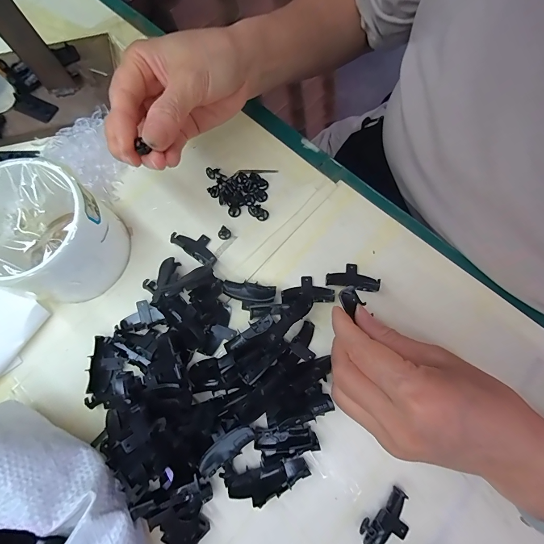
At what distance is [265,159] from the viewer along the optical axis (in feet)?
0.953

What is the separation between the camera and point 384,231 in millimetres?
271

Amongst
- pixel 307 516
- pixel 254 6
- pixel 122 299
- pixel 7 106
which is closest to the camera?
pixel 307 516

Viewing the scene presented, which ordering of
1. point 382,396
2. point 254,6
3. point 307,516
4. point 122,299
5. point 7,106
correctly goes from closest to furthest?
point 382,396 < point 307,516 < point 122,299 < point 7,106 < point 254,6

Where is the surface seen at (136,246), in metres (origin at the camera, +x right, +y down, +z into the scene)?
(-0.117, -0.022, 0.272)

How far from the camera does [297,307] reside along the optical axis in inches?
9.42

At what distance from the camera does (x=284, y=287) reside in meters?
0.258

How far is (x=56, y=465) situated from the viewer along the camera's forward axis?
0.173m

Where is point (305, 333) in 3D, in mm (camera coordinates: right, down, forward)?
(26, 48, 245)

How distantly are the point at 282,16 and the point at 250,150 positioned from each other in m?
0.109

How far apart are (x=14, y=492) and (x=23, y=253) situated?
131 millimetres

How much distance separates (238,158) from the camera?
0.291 meters

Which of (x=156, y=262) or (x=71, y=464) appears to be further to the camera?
(x=156, y=262)

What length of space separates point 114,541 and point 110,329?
135 millimetres

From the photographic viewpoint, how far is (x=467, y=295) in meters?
0.254

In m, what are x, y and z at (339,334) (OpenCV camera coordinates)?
(0.043, 0.040, 0.204)

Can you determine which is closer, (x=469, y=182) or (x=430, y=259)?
(x=469, y=182)

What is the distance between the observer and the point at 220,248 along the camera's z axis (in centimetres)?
27.0

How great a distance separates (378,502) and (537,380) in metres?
0.147

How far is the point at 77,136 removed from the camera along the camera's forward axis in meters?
0.283

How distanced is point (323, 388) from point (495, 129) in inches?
8.24

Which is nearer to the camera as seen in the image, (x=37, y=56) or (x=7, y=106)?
(x=37, y=56)

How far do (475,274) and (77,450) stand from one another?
1.014 feet
